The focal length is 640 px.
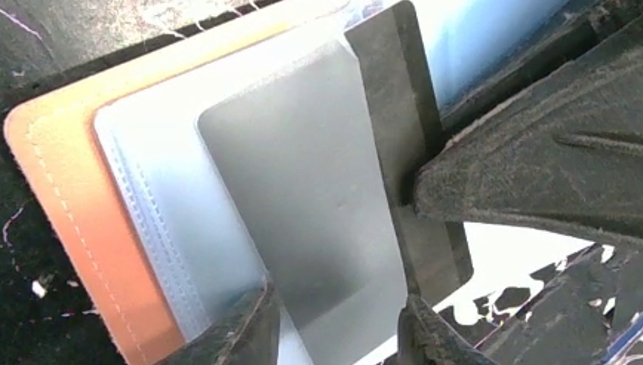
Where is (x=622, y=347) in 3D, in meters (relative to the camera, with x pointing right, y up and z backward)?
(0.136, -0.074, -0.278)

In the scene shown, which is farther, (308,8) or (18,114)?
(308,8)

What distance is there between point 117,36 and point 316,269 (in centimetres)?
6.8

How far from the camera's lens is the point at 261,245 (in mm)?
146

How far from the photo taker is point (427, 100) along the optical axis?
0.152m

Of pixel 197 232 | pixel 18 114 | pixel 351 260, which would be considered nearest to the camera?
pixel 18 114

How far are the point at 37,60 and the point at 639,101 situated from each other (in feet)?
0.385

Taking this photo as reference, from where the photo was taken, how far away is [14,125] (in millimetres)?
115

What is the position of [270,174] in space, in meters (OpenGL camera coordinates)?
(-0.011, 0.002, -0.140)

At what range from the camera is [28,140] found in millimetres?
116

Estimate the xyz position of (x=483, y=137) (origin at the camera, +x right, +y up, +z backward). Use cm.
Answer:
(3.5, 1.0, -13.8)

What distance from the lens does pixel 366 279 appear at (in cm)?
16.3

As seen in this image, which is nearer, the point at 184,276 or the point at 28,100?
the point at 28,100

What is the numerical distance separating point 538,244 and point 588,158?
0.079m

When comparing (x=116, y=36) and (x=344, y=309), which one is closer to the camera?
(x=116, y=36)

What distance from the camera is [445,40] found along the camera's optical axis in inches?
6.02

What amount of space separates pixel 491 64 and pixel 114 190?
0.095 meters

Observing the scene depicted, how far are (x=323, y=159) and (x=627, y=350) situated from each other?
0.697 feet

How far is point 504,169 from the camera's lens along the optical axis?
0.140m

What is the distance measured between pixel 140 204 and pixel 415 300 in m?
0.060

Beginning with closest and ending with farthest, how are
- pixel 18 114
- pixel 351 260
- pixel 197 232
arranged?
1. pixel 18 114
2. pixel 197 232
3. pixel 351 260

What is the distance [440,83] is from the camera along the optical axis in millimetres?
156

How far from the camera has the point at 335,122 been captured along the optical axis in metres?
0.143
